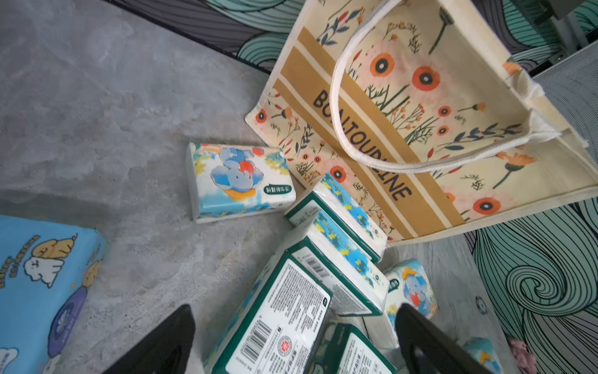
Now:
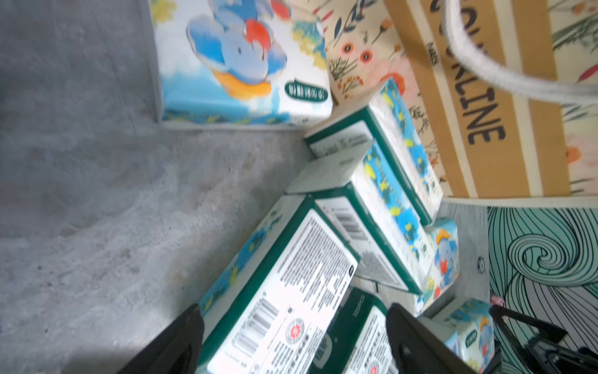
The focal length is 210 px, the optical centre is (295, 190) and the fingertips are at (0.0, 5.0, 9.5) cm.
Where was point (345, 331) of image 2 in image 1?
[331, 358]
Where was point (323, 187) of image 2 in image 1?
[293, 243]
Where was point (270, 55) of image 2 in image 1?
[254, 175]
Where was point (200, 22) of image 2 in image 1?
[216, 169]
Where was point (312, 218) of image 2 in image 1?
[289, 264]
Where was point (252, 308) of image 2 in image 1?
[253, 327]
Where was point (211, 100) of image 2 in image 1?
[223, 204]
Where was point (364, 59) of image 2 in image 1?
[317, 160]
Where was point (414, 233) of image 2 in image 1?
[364, 266]
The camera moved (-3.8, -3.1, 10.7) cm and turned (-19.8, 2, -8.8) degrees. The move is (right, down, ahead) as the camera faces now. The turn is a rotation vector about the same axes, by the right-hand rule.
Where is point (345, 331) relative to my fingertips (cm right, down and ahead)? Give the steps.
In image 1: (331, 358)
Lens distortion: small
Without the rotation = (331, 358) rotated by (19.8, -2, 8.8) degrees = (301, 264)
Disparity in y = 264 − 331 = -67 px
Pixels from centre = 264 − 190 = 74 px
Depth = (focal length × move down − pixels from centre × move ahead) / disparity = (210 × (-3.1) − 74 × 10.7) / (-67) = (-651 − 791.8) / (-67) = -1442.8 / (-67) = 21.5 cm
Right of the camera ≈ 5.1 cm
Down from the camera ≈ 13.6 cm
From the fingertips = (right, down, depth) − fingertips = (5.1, 13.6, 21.5) − (0.0, 5.0, 9.5) = (5.1, 8.6, 12.0) cm
Between the fingers? no
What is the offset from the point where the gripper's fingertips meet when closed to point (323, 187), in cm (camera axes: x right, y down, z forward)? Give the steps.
In image 1: (293, 243)
Lens distortion: small
Without the rotation = (293, 243) rotated by (19.8, -2, 8.8) degrees = (283, 168)
Disparity in x = 283 − 323 = -40 px
Pixels from centre = 283 − 295 = -12 px
Depth = (focal length × move right − pixels from centre × move ahead) / disparity = (210 × (-3.8) − (-12) × 10.7) / (-40) = (-798 − (-128.4)) / (-40) = -669.6 / (-40) = 16.7 cm
Right of the camera = (x − centre x) × depth / focal length = (323 − 295) × 16.7 / 210 = 2.2 cm
Down from the camera = (y − centre y) × depth / focal length = (187 − 190) × 16.7 / 210 = -0.2 cm
From the fingertips = (right, down, depth) − fingertips = (2.2, -0.2, 16.7) − (0.0, 5.0, 9.5) = (2.2, -5.2, 7.2) cm
Between the fingers? no
